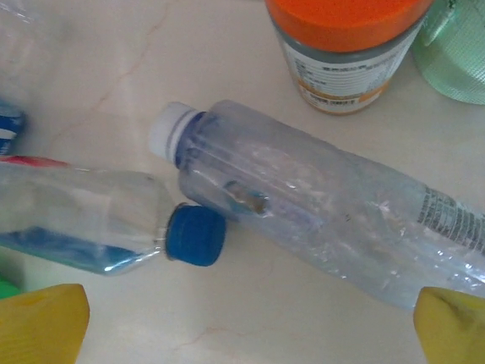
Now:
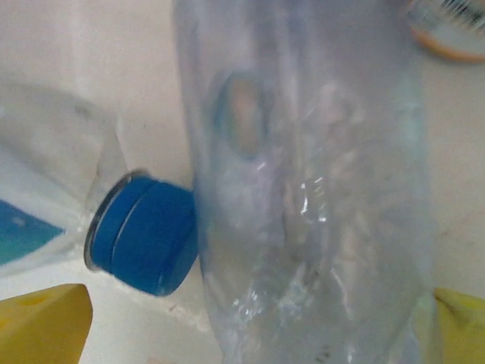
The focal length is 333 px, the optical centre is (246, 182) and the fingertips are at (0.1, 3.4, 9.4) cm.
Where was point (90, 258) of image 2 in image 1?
[169, 253]
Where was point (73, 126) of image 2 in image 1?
[142, 188]
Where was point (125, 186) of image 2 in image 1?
[178, 211]
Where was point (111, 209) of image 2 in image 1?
[174, 223]
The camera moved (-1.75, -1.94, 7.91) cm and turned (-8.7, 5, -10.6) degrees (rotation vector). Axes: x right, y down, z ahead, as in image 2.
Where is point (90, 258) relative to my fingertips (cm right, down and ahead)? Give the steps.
In image 1: (169, 253)
Lens distortion: small
Corrected for the turn = (169, 253) rotated by (8.7, -5, 10.6) degrees = (132, 185)
Disparity in y = 185 - 258 = -73 px
Pixels from centre = 185 - 182 = 3 px
Depth = (focal length * move down - pixels from centre * move ahead) / disparity = (333 * (-1.94) - 3 * 7.91) / (-73) = (-646.02 - 23.73) / (-73) = -669.75 / (-73) = 9.2 cm
Right of the camera = (x - centre x) * depth / focal length = (90 - 246) * 9.2 / 333 = -4.3 cm
Down from the camera = (y - centre y) * depth / focal length = (258 - 182) * 9.2 / 333 = 2.1 cm
From the fingertips = (right, down, depth) - fingertips = (-4.3, 2.1, 9.2) - (0.1, 3.4, 9.4) = (-4.4, -1.3, -0.2) cm
Between the fingers? maybe
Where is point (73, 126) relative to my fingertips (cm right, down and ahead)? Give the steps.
In image 1: (142, 188)
Lens distortion: small
Corrected for the turn = (142, 188) rotated by (8.7, -5, 10.6) degrees = (113, 114)
Disparity in x = 113 - 73 = 40 px
Pixels from centre = 113 - 246 = -133 px
Depth = (focal length * move right - pixels from centre * move ahead) / disparity = (333 * (-1.75) - (-133) * 7.91) / 40 = (-582.75 - (-1052.03)) / 40 = 469.28 / 40 = 11.7 cm
Right of the camera = (x - centre x) * depth / focal length = (73 - 246) * 11.7 / 333 = -6.1 cm
Down from the camera = (y - centre y) * depth / focal length = (126 - 182) * 11.7 / 333 = -2.0 cm
From the fingertips = (right, down, depth) - fingertips = (-6.1, -2.0, 11.7) - (0.1, 3.4, 9.4) = (-6.2, -5.4, 2.3) cm
Between the fingers? no
